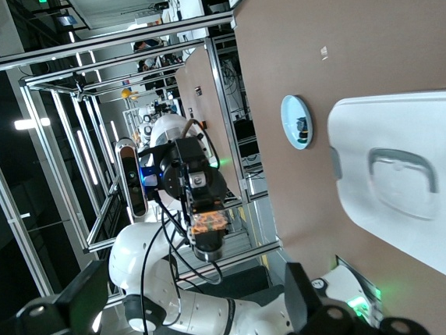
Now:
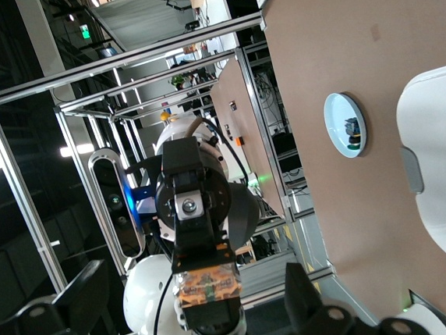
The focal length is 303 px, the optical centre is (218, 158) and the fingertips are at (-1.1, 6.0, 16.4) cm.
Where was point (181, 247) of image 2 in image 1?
[196, 201]
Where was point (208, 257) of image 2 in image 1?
[210, 207]
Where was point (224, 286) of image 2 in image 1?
[217, 222]
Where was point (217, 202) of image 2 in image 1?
[208, 179]
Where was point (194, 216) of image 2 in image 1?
[200, 186]
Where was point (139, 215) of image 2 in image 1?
[145, 187]
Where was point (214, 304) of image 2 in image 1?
[211, 233]
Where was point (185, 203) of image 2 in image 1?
[196, 178]
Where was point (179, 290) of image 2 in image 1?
[194, 224]
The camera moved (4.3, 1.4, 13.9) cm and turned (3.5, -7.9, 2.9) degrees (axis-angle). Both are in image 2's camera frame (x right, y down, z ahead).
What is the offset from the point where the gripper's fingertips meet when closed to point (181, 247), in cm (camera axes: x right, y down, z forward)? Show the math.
Match in image 1: (196, 201)
Lens distortion: small
Corrected for the turn = (196, 201) rotated by (-3.5, 7.9, -2.9) degrees = (241, 220)
Disparity in x = 241 − 181 = 60 px
Pixels from centre = 241 − 218 = 23 px
Depth = (focal length × move right − pixels from centre × move ahead) / disparity = (303 × 4.3 − 23 × 13.9) / 60 = (1302.9 − 319.7) / 60 = 983.2 / 60 = 16.4 cm
Right of the camera = (x − centre x) × depth / focal length = (181 − 218) × 16.4 / 303 = -2.0 cm
Down from the camera = (y − centre y) × depth / focal length = (247 − 158) × 16.4 / 303 = 4.8 cm
From the fingertips = (right, down, depth) − fingertips = (-2.0, 4.8, 16.4) − (-1.1, 6.0, 16.4) = (-0.9, -1.2, 0.0) cm
Between the fingers? maybe
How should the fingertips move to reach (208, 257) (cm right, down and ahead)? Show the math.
Match in image 1: (210, 207)
Lens distortion: small
Corrected for the turn = (210, 207) rotated by (-3.5, 7.9, -2.9) degrees = (255, 226)
Disparity in x = 255 − 208 = 47 px
Pixels from centre = 255 − 218 = 37 px
Depth = (focal length × move right − pixels from centre × move ahead) / disparity = (303 × 4.3 − 37 × 13.9) / 47 = (1302.9 − 514.3) / 47 = 788.6 / 47 = 16.8 cm
Right of the camera = (x − centre x) × depth / focal length = (208 − 218) × 16.8 / 303 = -0.6 cm
Down from the camera = (y − centre y) × depth / focal length = (257 − 158) × 16.8 / 303 = 5.5 cm
From the fingertips = (right, down, depth) − fingertips = (-0.6, 5.5, 16.8) − (-1.1, 6.0, 16.4) = (0.5, -0.5, 0.4) cm
Between the fingers? yes
